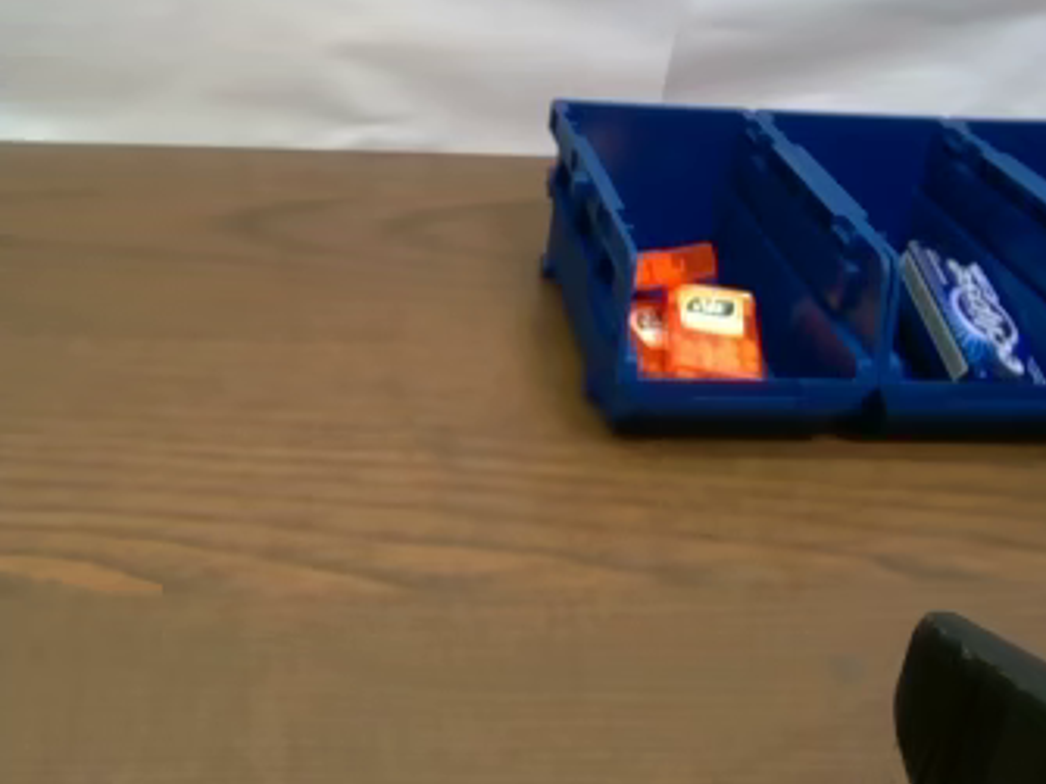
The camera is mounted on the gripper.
To centre the orange box at (713,317) in the shot, which way should the camera pan, right or left?
right
If you guide a person sharing the camera's view toward the blue wrapper at (969,326) by clock directions, with 12 straight ahead, is it closer to 3 o'clock or 9 o'clock?
3 o'clock
If someone accidentally deleted half the image and the orange box at (713,317) vanished, which half went, right or left?
right
